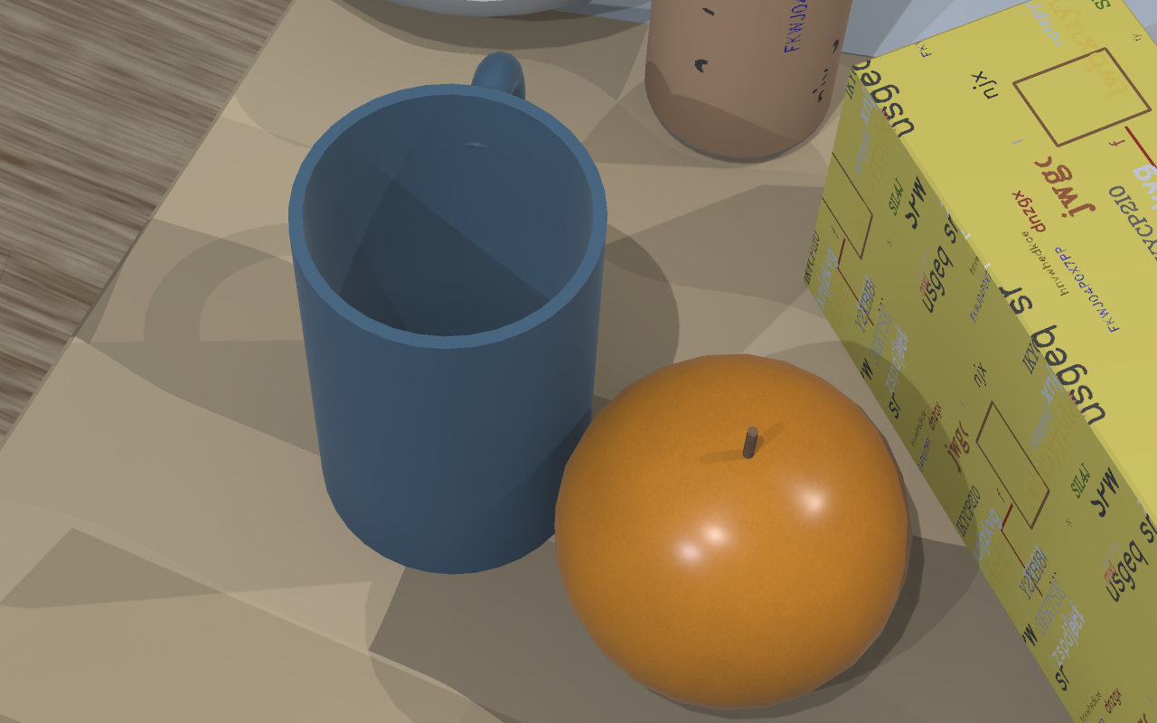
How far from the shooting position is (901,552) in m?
0.508

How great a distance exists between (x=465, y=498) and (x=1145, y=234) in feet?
0.545

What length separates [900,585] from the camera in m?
0.514

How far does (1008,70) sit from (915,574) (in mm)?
129

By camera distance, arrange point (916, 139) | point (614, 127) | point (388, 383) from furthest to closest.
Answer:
1. point (614, 127)
2. point (916, 139)
3. point (388, 383)

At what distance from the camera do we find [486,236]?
0.546 m

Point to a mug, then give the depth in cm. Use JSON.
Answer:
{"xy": [449, 259], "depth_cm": 55.7}

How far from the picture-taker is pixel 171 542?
1.847 ft

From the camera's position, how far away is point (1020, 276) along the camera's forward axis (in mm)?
498

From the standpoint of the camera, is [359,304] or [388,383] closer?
[388,383]

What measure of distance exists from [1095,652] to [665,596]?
0.346 ft

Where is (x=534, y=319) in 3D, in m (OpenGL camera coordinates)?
(-0.009, 0.009, -0.470)

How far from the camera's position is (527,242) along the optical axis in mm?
540

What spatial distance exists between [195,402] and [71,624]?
0.221 ft

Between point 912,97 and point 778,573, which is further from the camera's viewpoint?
point 912,97

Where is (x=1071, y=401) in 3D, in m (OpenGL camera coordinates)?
(0.106, -0.009, -0.484)

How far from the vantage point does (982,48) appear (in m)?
0.530

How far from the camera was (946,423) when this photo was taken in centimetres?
55.2
